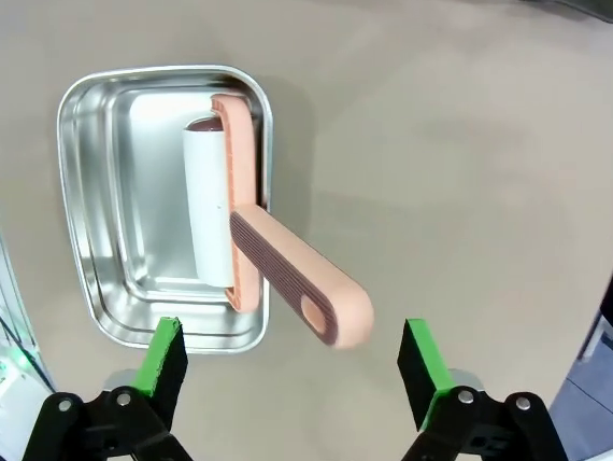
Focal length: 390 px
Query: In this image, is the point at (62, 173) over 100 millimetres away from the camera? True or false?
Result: True
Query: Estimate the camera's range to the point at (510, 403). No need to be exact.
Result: I'd estimate 9 centimetres.
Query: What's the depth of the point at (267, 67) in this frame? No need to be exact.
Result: Depth: 24 centimetres.
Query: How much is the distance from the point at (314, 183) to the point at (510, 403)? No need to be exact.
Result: I get 21 centimetres.
